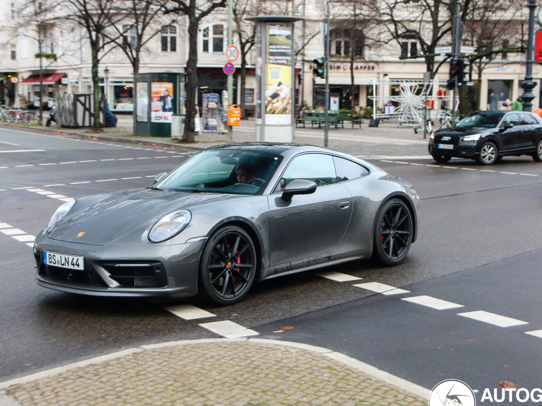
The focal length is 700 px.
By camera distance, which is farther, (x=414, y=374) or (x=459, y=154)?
(x=459, y=154)

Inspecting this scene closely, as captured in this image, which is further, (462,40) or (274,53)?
(462,40)

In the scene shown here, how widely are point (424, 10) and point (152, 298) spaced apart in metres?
34.0

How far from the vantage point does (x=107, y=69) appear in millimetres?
53247

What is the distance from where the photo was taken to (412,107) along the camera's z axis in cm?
4325

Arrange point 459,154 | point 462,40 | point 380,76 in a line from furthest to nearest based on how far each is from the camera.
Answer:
1. point 380,76
2. point 462,40
3. point 459,154

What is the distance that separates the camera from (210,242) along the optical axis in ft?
18.6

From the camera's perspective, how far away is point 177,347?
459 cm

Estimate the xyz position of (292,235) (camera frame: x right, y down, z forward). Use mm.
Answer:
(199, 301, 6399)

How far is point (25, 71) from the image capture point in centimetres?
6714

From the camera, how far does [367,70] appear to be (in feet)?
202

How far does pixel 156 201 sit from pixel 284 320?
1540mm

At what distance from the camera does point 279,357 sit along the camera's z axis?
4.34m

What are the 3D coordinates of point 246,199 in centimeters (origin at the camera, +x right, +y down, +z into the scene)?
(-22, -3, 614)

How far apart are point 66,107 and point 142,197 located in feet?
105

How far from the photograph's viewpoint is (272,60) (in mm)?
23359

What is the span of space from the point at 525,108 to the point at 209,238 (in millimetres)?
25522

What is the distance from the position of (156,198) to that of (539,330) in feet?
11.0

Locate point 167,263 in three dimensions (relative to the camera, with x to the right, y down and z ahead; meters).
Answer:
(-0.80, 0.47, 5.41)

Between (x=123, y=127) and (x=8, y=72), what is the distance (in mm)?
36278

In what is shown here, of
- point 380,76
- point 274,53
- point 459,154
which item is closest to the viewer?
point 459,154

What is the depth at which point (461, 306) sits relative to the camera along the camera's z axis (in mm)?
5998

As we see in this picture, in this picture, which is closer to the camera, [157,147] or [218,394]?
[218,394]
